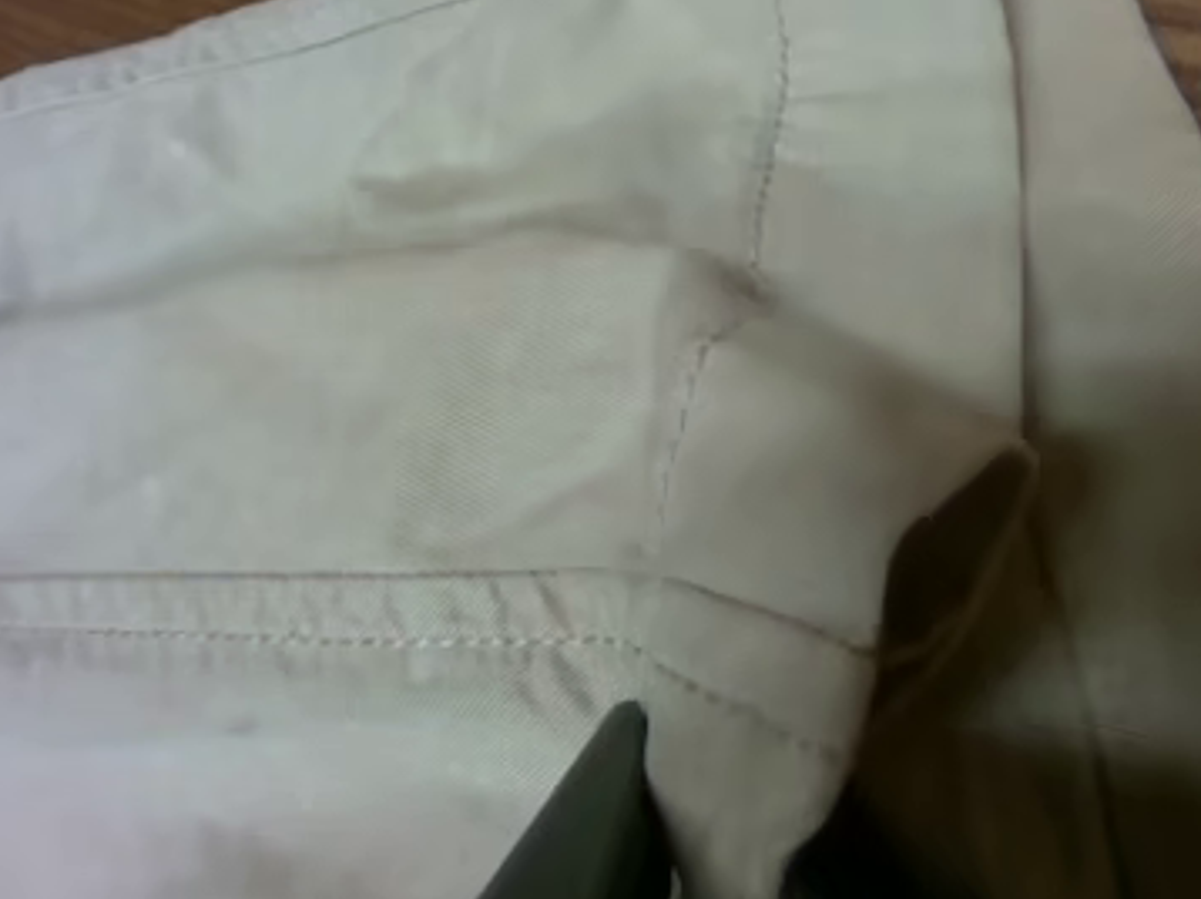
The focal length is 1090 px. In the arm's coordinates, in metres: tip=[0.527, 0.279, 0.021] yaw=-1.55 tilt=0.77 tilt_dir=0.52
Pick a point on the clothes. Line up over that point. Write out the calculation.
Clothes: at (313, 437)
Where the gripper would land: (787, 742)
Gap right in the image ≈ -0.067 m
Gap up in the image ≈ 0.035 m
Image right, in the arm's axes = (cos(yaw), sin(yaw)) = (cos(-1.55), sin(-1.55)) = (0.021, -1.000)
Image up, in the arm's axes = (-sin(yaw), cos(yaw)) = (1.000, 0.021)
Move = gap right × image right + gap up × image up = -0.067 × (0.021, -1.000) + 0.035 × (1.000, 0.021) = (0.034, 0.068) m
New position = tip + move = (0.527, 0.279) + (0.034, 0.068) = (0.561, 0.347) m
Distance to move = √(0.034² + 0.068²) = 0.076 m
Lined up already (within 0.02 m)? 0.076 ≥ 0.02, so no
